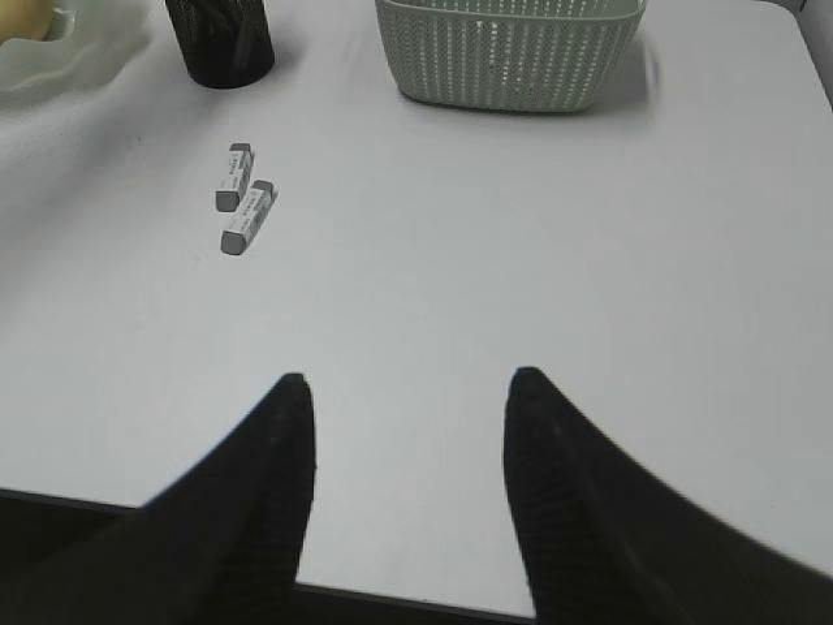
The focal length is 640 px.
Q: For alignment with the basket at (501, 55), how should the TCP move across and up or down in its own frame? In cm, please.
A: right: 7.1 centimeters and up: 3.5 centimeters
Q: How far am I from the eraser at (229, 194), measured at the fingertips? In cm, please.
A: 36.3 centimeters
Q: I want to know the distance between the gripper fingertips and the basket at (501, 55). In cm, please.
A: 39.2 centimeters
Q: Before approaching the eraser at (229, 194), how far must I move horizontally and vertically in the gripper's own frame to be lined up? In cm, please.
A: left: 12.2 centimeters and down: 5.2 centimeters
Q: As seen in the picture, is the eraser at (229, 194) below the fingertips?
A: no
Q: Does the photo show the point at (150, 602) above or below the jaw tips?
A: below
